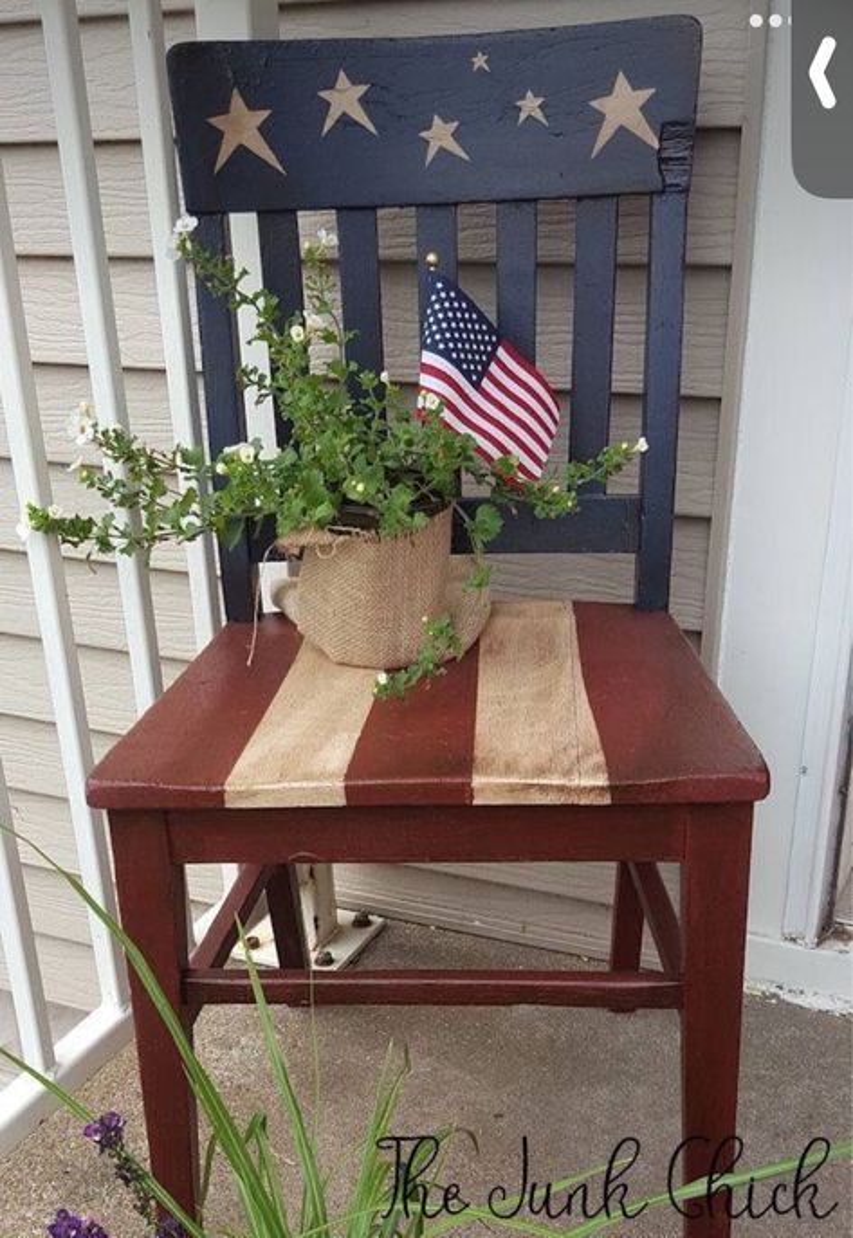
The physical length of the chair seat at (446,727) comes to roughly 42 centimetres.
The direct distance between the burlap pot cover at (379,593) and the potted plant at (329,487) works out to 8 centimetres.
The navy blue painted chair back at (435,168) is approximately 44 centimetres in width.
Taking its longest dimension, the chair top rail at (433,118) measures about 39 centimetres.
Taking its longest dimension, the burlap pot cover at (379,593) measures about 15 centimetres.
